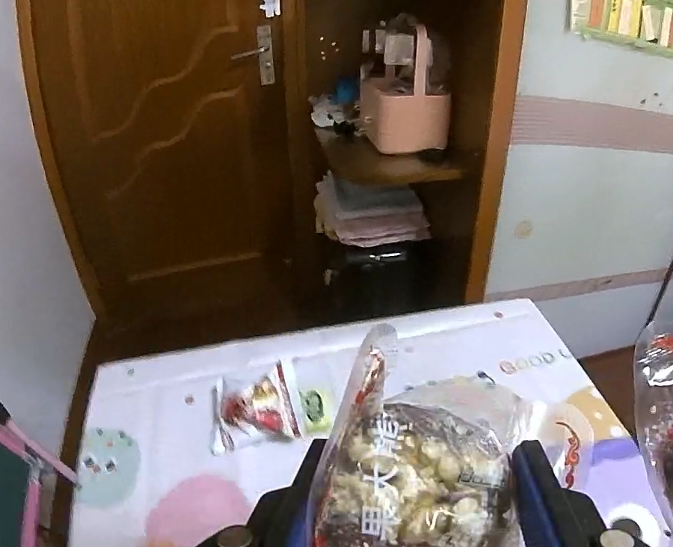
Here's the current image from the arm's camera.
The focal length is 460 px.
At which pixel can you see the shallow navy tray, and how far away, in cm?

I can't see the shallow navy tray here.

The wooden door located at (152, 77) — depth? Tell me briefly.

That's 128.3 centimeters.

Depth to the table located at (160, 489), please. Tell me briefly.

It's about 44.5 centimeters away.

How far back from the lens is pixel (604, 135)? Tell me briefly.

94.4 centimeters, roughly.

